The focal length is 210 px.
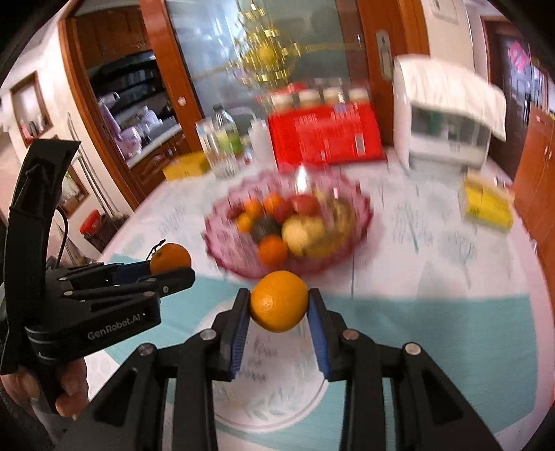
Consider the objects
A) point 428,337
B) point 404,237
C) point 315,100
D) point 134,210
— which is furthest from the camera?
point 134,210

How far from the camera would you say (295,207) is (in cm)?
34.9

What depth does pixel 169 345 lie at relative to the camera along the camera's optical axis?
276 millimetres

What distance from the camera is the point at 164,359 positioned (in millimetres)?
65

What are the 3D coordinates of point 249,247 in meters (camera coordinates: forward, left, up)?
(0.365, 0.049, -0.015)

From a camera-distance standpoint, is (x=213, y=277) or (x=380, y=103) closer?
(x=213, y=277)

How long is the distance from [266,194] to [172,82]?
2.096 ft

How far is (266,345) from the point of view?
0.26m

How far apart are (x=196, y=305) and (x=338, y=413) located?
268mm

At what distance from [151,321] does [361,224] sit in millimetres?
273

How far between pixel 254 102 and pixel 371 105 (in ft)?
1.31

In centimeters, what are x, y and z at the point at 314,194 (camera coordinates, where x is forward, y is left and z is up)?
(35.4, -6.2, 7.5)

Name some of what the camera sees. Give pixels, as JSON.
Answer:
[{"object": "pink glass fruit bowl", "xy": [222, 250]}]

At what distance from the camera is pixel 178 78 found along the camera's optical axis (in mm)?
551

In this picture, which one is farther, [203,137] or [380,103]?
[203,137]

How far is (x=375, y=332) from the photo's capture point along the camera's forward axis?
0.781 feet

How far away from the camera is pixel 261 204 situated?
1.260 ft

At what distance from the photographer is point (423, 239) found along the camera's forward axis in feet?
1.03
